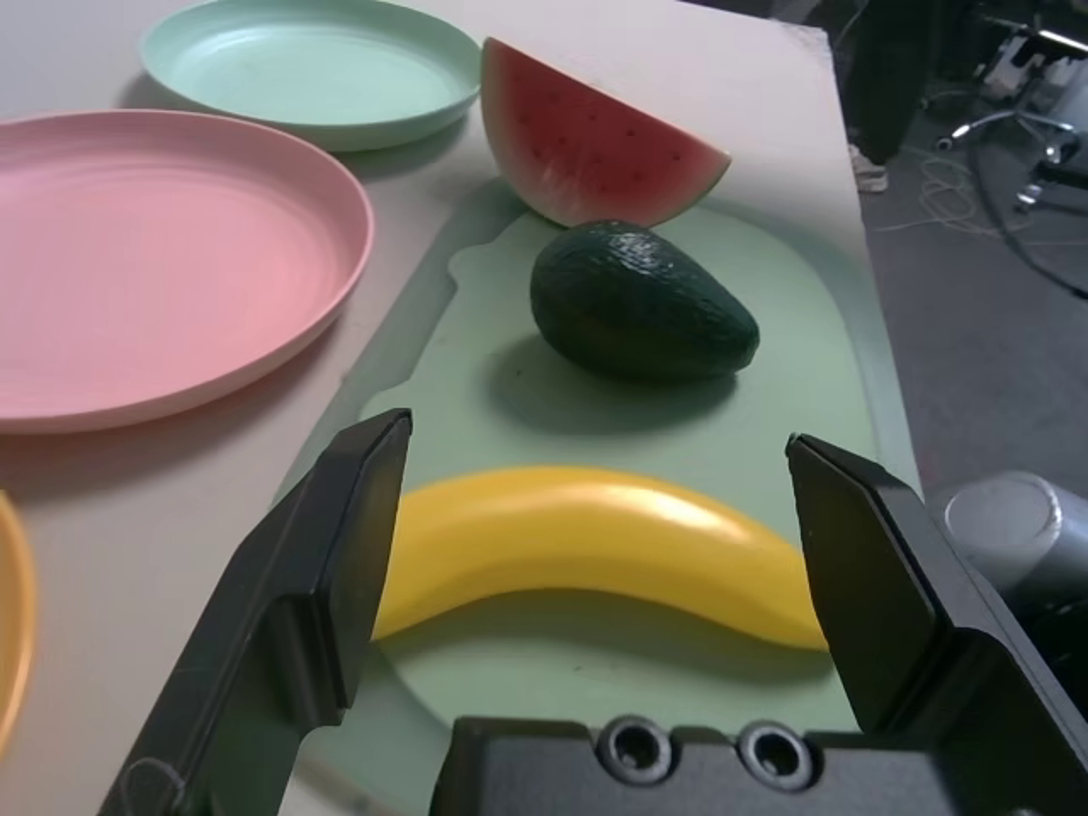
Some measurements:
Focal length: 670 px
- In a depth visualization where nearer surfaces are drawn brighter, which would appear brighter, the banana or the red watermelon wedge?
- The banana.
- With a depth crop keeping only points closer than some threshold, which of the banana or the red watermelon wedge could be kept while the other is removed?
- The banana.
